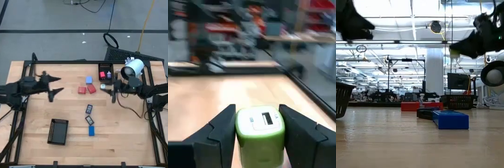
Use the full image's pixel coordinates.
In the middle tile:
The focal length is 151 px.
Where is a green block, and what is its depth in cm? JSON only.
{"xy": [261, 127], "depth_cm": 8.8}
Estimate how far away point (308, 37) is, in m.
2.307
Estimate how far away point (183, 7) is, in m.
0.313
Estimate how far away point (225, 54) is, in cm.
221.0
